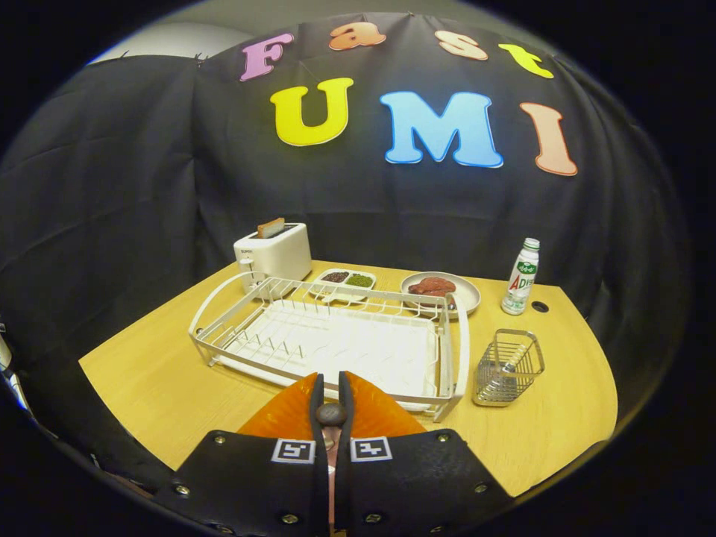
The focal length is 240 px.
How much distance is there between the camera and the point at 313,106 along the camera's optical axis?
0.64m

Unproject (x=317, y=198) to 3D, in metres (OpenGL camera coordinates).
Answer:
(-0.131, 0.268, -0.777)

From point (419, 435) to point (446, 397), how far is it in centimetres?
21.0

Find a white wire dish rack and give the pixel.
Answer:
(327, 339)

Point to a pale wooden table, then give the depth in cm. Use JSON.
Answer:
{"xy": [162, 381], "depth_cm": 27.7}

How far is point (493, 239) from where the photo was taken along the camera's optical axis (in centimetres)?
67.0

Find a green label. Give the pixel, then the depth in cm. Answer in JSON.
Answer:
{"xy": [527, 268], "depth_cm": 44.8}

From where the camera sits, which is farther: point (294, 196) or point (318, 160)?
point (294, 196)

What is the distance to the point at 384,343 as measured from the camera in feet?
1.38

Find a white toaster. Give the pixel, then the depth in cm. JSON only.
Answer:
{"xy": [274, 251], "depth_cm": 53.8}

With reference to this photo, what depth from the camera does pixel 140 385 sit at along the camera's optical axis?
0.816 feet

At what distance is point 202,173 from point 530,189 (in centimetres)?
119.2

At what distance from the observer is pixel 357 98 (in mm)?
600

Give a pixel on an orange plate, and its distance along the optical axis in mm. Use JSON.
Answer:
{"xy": [297, 415], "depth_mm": 87}

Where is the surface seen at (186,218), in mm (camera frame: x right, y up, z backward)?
(-685, 242, -797)

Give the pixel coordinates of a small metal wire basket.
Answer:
[508, 366]

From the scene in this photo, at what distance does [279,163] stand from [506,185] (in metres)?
0.74

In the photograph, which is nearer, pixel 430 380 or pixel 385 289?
pixel 430 380

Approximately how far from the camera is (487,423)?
9.18 inches

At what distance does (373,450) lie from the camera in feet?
0.19

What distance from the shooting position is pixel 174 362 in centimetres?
33.3

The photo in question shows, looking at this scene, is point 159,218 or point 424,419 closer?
point 424,419

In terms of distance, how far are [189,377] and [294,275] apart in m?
0.41
